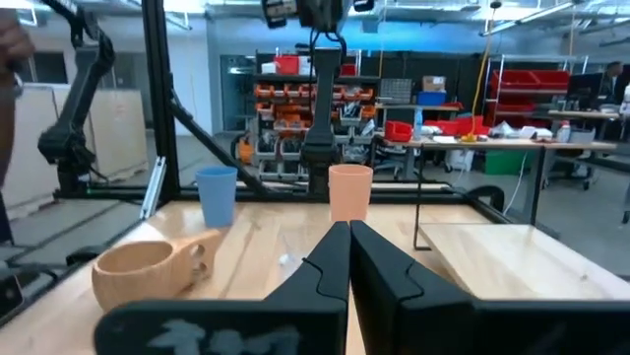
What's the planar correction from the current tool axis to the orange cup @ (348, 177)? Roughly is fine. 2 in right; 5 in down.
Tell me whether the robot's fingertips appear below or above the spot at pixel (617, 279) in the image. Above.
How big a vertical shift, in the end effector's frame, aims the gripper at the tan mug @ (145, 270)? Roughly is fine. 6 in down.
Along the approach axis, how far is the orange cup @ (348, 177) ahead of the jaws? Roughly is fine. Approximately 15 in.
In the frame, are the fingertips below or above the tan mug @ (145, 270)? Above.
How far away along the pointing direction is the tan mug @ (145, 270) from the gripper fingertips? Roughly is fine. Approximately 8 in.
